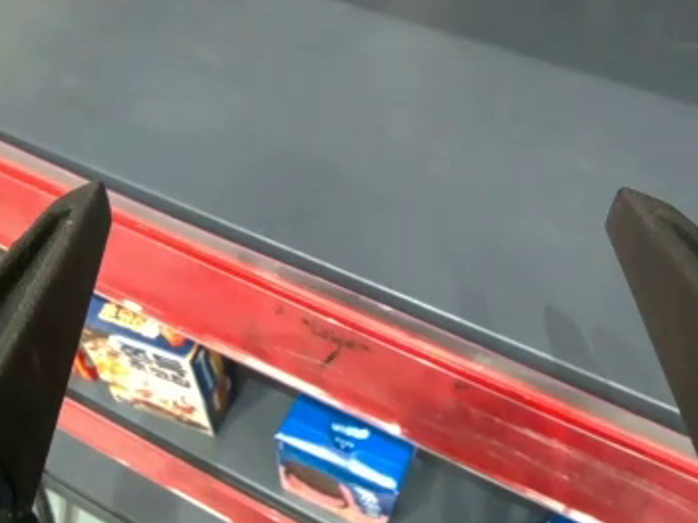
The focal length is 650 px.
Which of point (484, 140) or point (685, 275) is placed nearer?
point (685, 275)

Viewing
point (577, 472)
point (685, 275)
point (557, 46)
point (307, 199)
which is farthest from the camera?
point (557, 46)

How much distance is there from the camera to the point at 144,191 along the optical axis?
25.3 cm

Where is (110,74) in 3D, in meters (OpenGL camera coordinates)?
(-0.109, 0.086, -0.288)

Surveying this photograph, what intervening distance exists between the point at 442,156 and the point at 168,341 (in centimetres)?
28.7

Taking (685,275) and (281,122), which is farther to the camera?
(281,122)

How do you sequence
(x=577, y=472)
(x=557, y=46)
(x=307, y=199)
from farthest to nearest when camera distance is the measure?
(x=557, y=46) > (x=307, y=199) > (x=577, y=472)

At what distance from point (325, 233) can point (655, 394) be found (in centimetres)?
12.7

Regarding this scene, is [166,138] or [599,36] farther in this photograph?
[599,36]

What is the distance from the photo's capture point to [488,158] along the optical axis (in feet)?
0.912

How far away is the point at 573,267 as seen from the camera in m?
0.252

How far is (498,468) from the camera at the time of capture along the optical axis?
229 millimetres

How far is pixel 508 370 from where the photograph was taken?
0.715ft

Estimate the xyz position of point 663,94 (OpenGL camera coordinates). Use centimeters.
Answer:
(14.7, 7.9, -30.7)

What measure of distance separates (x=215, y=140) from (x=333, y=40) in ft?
0.274

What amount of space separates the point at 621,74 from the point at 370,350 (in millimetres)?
191

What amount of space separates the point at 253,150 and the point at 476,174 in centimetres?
9.4

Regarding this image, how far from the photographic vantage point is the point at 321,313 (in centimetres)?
23.4

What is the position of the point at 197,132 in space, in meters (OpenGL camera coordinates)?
(-0.065, 0.055, -0.273)

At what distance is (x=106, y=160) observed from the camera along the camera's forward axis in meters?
0.260

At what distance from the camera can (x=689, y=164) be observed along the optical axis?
0.285 meters

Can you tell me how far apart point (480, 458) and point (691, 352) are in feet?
0.465

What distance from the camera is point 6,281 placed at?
92 millimetres
